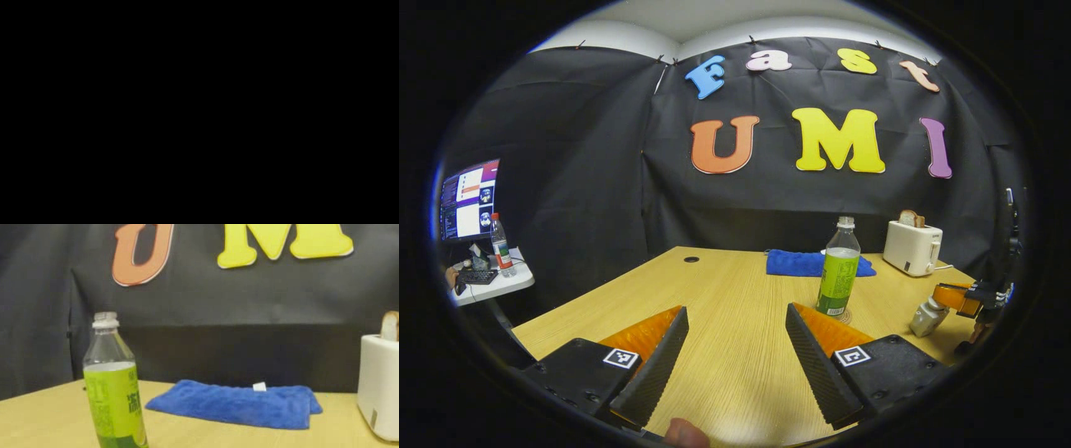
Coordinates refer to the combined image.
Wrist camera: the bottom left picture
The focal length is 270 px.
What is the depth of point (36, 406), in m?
0.559
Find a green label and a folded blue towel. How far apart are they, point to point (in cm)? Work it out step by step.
Green label: at (115, 400), depth ≈ 25.9 cm
Folded blue towel: at (234, 404), depth ≈ 52.2 cm
Offset in the image plane ≈ 13.1 cm
Depth offset = 52.2 - 25.9 = 26.3 cm
Straight-line distance = √(offset in the image plane² + depth offset²) = √(13.1² + 26.3²) = 29.4 cm
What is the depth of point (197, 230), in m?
0.726
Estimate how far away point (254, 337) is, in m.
0.693
